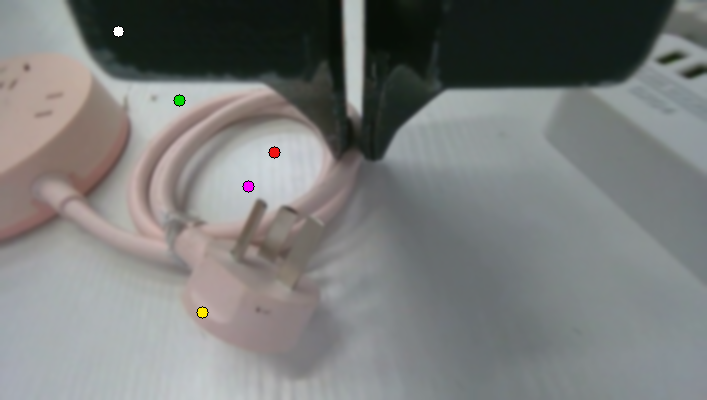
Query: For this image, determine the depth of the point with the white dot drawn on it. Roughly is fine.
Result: 30 millimetres
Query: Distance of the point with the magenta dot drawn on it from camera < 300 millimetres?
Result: yes
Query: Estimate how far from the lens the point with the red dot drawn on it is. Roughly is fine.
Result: 160 millimetres
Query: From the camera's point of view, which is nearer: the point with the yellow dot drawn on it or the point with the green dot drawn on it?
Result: the point with the yellow dot drawn on it
